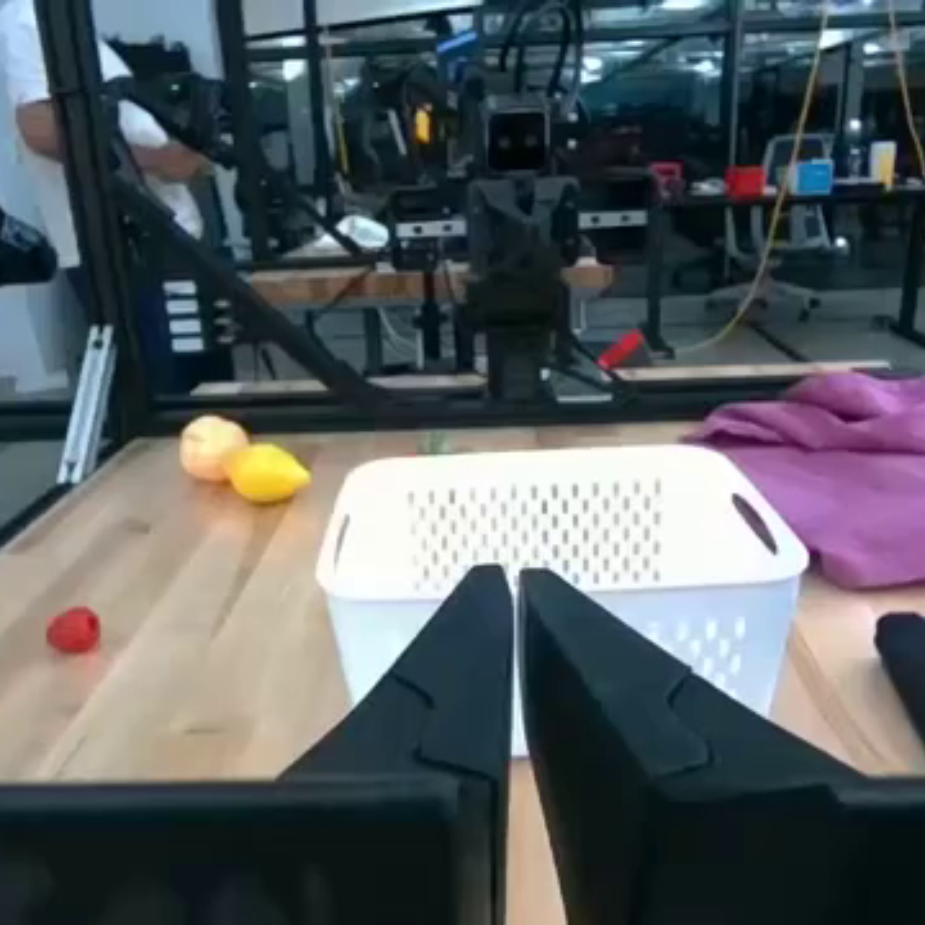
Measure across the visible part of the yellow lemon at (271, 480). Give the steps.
Physical size ≈ 4.9 cm
Edges: (241, 450), (288, 498)
Size in the image = √((288 - 241)² + (498 - 450)²) = 67 px
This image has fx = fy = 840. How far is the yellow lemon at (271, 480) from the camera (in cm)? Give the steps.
Distance = focal length · physical size / size in the image = 840 · 4.9 / 67 = 61.4 cm
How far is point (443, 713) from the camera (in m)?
0.07
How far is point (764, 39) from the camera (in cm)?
366.8
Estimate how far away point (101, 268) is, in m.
0.73
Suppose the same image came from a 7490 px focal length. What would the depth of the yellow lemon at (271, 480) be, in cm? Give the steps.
Distance = focal length · physical size / size in the image = 7490 · 4.9 / 67 = 547.8 cm
